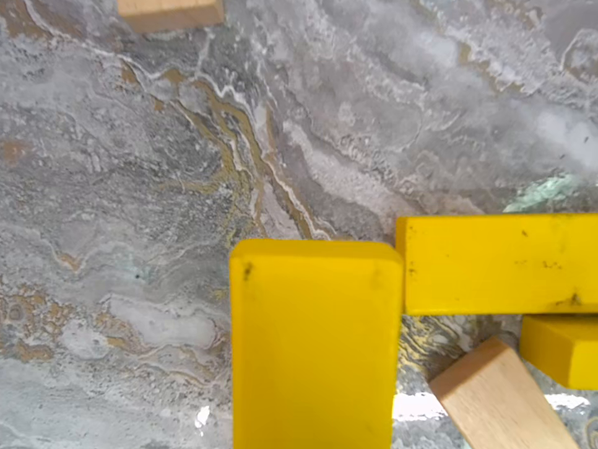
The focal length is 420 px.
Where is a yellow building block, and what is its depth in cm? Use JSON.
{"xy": [315, 294], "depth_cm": 7.0}
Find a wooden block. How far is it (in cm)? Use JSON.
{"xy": [505, 418], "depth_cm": 13.8}
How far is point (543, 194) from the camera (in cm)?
14.3
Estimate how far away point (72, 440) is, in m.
0.16
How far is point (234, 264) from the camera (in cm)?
7.0
